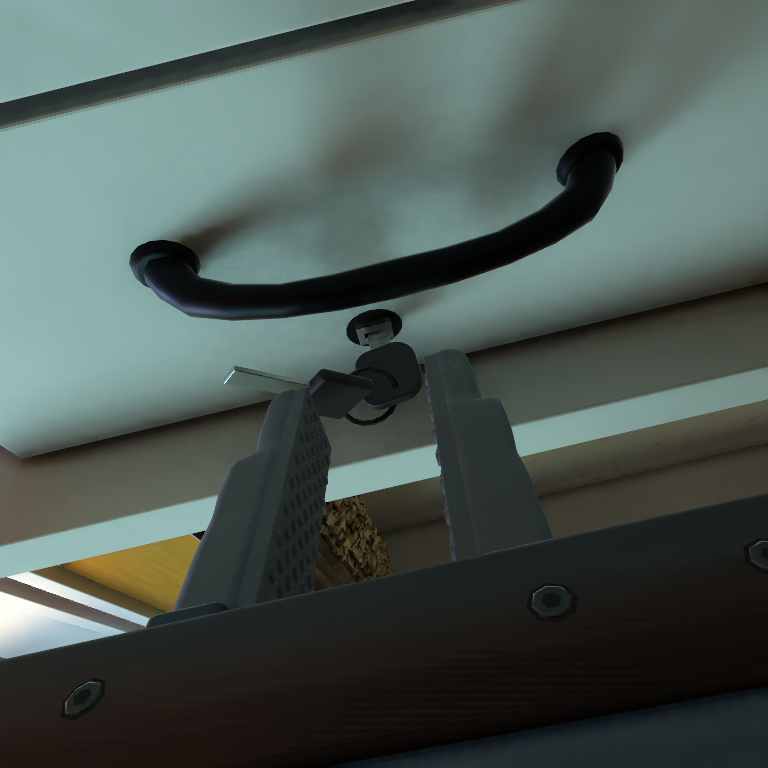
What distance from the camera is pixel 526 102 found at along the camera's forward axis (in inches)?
5.53

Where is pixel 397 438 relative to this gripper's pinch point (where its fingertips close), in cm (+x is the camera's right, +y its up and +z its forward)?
(0.7, -1.4, 5.8)

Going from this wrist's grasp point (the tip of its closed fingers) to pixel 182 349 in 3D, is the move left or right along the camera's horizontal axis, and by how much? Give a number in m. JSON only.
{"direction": "left", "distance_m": 0.062}

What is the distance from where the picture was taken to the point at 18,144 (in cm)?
12.6

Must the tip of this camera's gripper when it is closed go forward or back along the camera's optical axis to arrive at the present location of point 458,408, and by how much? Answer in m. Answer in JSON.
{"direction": "back", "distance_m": 0.036}

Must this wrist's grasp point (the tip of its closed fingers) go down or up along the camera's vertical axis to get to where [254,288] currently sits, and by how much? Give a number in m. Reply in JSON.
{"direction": "up", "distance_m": 0.028}

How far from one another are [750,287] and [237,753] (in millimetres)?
240

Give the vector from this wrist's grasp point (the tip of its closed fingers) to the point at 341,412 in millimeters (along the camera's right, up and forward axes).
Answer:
(-10, -3, 17)

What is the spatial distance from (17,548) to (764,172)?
275 mm

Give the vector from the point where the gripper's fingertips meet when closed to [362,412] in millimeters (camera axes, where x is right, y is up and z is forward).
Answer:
(-6, -5, 66)

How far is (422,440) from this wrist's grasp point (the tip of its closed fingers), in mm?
61

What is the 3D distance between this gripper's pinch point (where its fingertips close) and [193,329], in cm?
6.7

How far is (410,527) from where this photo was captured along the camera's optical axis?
2.12 m

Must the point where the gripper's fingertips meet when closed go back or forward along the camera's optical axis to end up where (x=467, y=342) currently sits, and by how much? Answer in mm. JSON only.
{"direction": "forward", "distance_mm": 63}

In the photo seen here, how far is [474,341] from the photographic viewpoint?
8.62 inches

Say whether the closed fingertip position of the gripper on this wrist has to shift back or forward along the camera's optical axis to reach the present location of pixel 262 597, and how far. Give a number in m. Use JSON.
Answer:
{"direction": "back", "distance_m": 0.064}

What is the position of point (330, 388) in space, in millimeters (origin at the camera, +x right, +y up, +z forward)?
(-14, -1, 162)

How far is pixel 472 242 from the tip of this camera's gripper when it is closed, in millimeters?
47

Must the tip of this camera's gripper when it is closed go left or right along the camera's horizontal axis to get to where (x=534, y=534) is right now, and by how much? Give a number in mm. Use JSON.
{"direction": "right", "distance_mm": 23}
